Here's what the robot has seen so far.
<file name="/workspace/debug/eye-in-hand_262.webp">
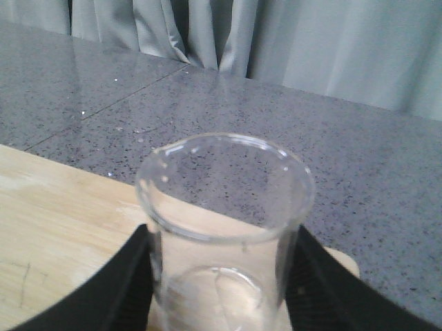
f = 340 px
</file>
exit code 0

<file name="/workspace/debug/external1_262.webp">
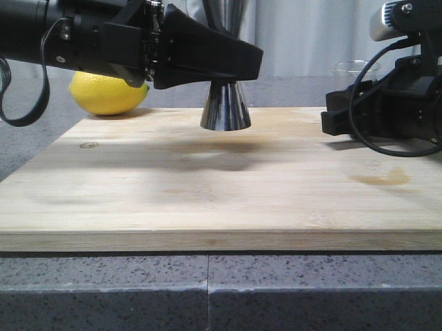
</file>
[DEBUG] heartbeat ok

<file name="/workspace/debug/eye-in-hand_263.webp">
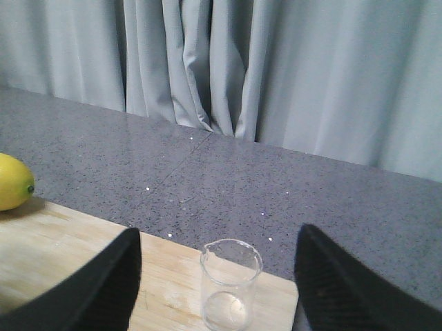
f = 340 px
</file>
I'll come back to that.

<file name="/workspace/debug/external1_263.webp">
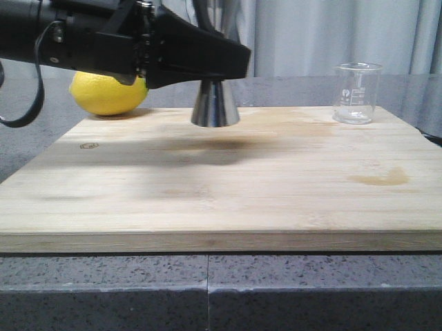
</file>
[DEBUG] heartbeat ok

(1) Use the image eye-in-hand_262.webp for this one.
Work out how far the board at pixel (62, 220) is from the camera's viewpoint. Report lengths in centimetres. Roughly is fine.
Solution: 15 centimetres.
